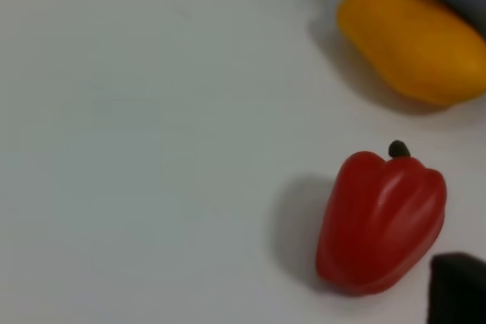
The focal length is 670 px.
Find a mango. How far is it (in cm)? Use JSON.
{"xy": [416, 46], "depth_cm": 39.7}
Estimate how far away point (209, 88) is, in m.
0.430
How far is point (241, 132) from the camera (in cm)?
40.6
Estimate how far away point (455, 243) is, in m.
0.358
